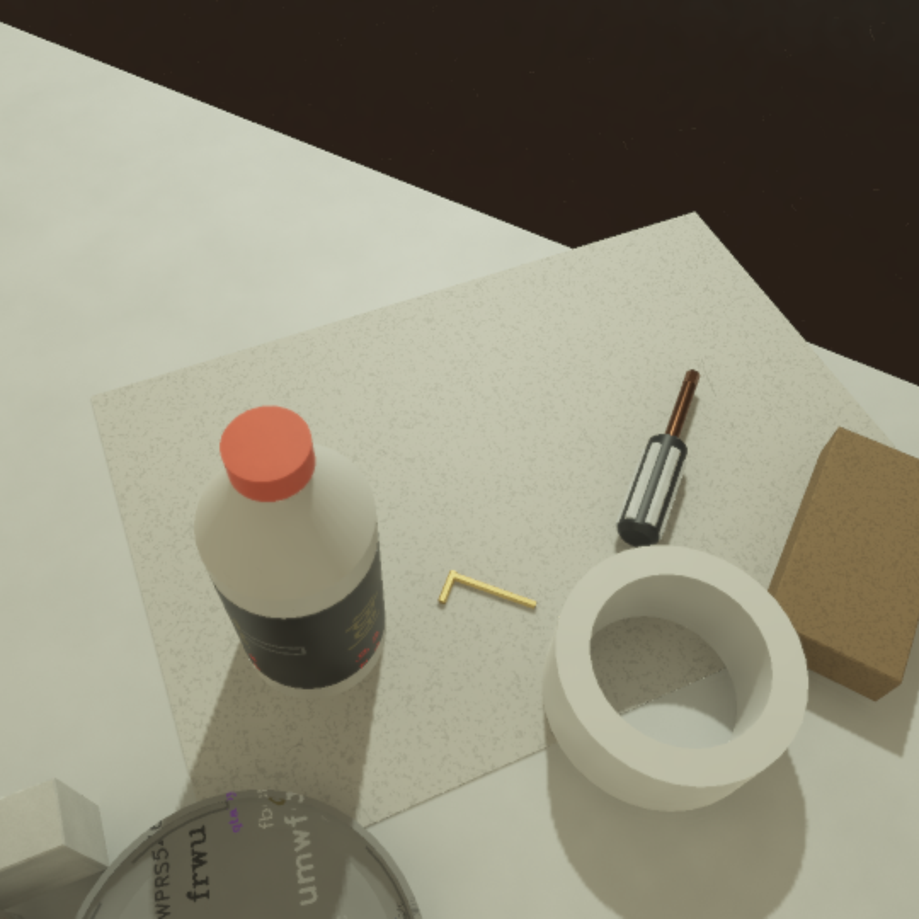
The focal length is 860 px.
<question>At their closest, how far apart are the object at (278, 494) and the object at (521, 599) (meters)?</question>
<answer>Roughly 0.027 m.</answer>
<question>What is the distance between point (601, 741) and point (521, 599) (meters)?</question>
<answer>Roughly 0.094 m.</answer>
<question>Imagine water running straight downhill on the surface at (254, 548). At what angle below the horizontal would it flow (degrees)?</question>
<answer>Roughly 57 deg.</answer>
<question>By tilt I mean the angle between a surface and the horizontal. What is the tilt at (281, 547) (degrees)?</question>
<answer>Roughly 57 deg.</answer>
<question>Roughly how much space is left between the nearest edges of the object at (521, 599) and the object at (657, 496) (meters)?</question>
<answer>Roughly 0.055 m.</answer>
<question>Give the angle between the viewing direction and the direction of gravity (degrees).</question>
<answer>Roughly 33 deg.</answer>
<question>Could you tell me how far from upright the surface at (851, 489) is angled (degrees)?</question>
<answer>Roughly 90 deg.</answer>
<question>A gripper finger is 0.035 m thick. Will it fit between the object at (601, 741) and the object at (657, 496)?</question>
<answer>No.</answer>
